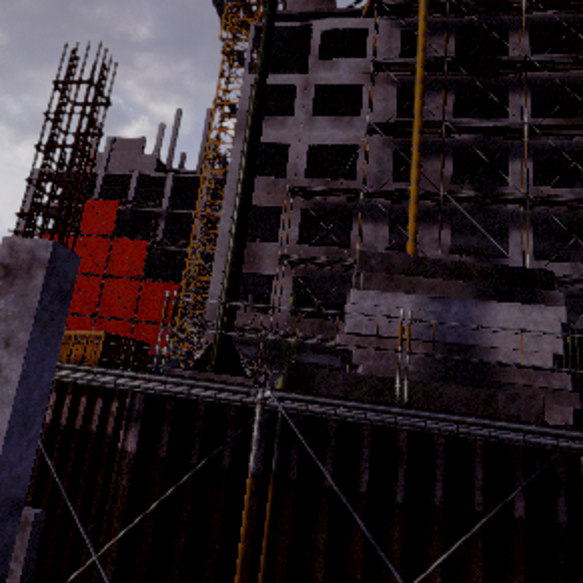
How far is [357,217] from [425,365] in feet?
75.8

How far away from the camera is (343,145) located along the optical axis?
36.8 metres

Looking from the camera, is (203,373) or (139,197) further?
(139,197)

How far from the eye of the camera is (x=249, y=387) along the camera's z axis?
338 inches

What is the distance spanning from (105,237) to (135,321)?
910 centimetres

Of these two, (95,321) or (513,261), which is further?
(95,321)

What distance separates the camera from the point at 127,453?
1022 cm

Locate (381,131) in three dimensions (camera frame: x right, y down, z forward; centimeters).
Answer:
(497, -915, 3588)

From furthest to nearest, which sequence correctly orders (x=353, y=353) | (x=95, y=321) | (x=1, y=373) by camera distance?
(x=95, y=321) > (x=353, y=353) > (x=1, y=373)

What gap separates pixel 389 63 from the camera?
3600 centimetres

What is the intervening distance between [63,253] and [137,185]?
203 ft

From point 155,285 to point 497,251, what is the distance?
105 ft

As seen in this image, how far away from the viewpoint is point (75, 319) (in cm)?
6076

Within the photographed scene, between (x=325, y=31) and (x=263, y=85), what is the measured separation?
29553 mm

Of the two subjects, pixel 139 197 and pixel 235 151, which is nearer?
pixel 235 151

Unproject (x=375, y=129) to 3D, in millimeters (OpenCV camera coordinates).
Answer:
(4621, -9238, 35735)

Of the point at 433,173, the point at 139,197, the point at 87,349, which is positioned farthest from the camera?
the point at 139,197

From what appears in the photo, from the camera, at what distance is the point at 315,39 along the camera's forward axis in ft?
127

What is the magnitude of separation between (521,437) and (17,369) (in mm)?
5556

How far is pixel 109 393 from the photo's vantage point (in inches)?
746

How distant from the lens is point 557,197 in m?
32.5

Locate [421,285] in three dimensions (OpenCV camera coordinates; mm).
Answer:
(2671, -214, 13977)

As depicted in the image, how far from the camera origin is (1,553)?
601 centimetres
